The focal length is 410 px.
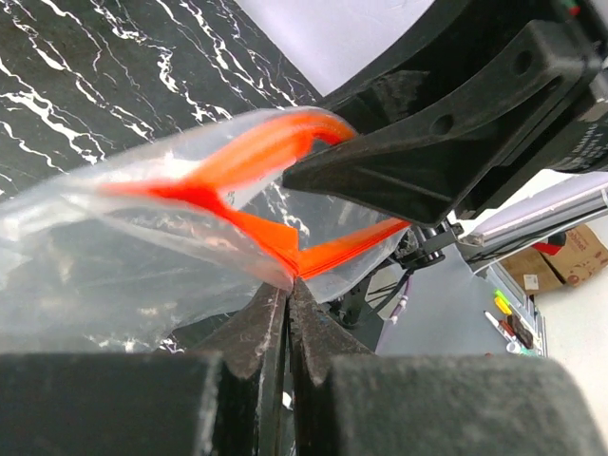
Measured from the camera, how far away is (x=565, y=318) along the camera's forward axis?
102.98 inches

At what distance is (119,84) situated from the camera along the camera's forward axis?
1.403 feet

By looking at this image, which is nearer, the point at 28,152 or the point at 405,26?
the point at 28,152

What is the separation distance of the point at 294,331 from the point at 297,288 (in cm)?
3.1

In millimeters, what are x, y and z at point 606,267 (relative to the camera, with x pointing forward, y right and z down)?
(2725, 1988, 260)

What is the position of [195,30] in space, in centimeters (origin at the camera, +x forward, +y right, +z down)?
(54.4, -14.6, -26.4)

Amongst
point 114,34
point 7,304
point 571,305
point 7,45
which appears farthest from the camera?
point 571,305

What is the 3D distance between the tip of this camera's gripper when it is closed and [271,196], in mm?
369

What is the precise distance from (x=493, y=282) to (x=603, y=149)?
72.2 cm

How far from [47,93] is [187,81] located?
0.550 feet

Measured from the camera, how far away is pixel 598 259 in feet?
8.905

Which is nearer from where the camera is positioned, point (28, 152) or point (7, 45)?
point (28, 152)

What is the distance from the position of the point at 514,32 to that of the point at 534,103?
37mm

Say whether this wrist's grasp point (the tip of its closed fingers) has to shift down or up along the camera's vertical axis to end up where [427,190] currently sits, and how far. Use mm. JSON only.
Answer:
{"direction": "up", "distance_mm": 37}

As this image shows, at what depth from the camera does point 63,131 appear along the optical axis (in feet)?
1.200

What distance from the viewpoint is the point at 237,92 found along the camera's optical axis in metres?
0.551

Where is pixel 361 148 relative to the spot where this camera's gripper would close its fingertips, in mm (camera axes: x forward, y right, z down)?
(25, 30, -54)

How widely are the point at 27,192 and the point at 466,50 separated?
12.07 inches

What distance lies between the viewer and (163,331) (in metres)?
0.347

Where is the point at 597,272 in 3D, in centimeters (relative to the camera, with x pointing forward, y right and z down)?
(273.5, 193.4, 29.3)

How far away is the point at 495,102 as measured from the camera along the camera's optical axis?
0.139 metres

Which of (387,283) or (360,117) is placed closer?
(360,117)

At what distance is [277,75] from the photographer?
0.629 metres

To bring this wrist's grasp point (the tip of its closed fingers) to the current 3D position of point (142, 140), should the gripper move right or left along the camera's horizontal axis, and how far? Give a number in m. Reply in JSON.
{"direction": "left", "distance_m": 0.161}

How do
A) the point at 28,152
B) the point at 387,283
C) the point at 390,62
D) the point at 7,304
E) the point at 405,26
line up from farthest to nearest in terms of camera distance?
the point at 405,26 → the point at 387,283 → the point at 28,152 → the point at 7,304 → the point at 390,62

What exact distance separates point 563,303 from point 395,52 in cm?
310.1

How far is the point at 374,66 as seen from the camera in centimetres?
18.7
